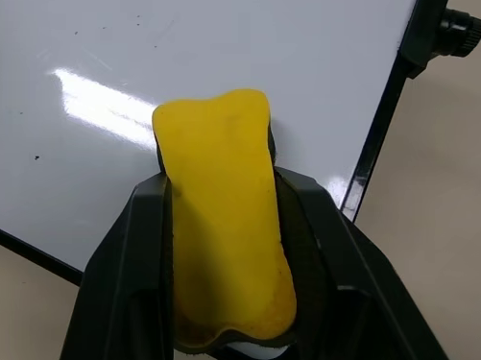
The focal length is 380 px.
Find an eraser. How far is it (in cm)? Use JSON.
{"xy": [224, 207], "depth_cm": 9.0}
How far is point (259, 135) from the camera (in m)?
0.10
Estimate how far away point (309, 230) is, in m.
0.07
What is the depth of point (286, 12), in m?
0.14
